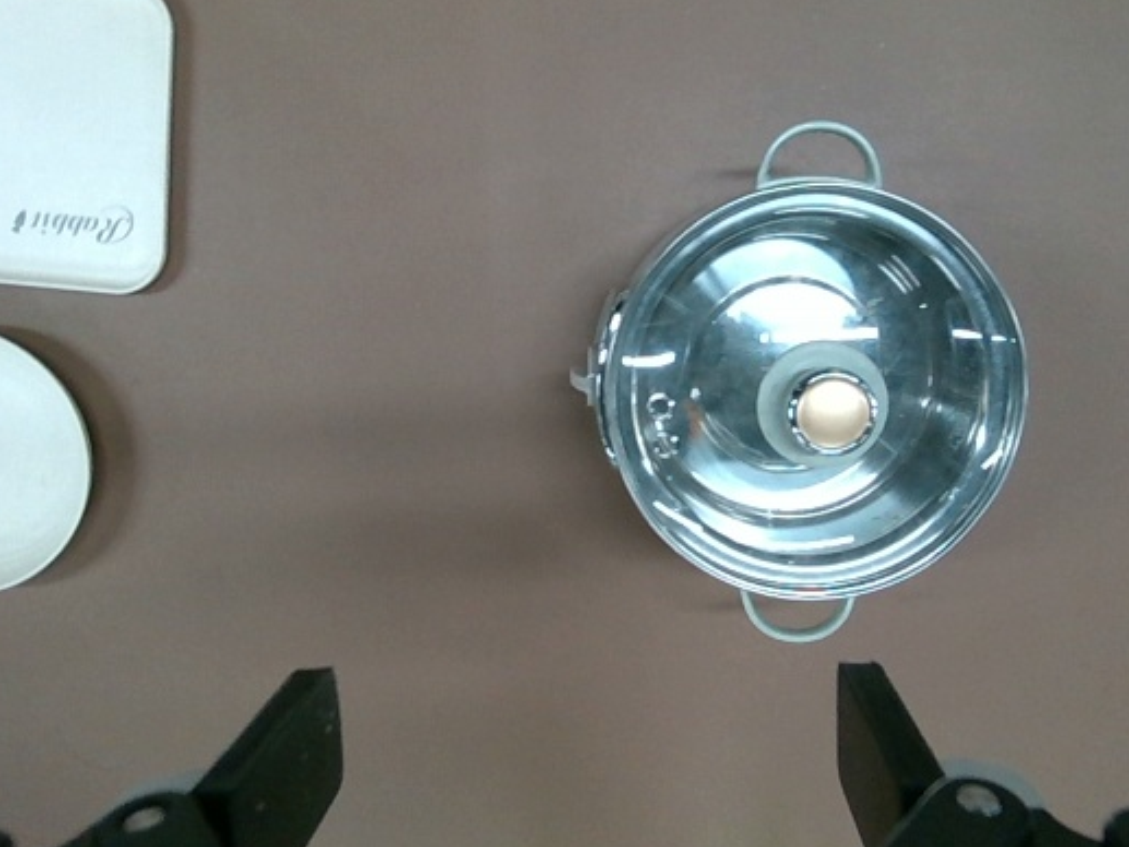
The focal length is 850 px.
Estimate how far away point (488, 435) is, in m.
0.62
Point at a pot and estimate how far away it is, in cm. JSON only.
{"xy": [817, 415], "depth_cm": 43.1}
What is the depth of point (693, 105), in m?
0.59
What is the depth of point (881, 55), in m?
0.59
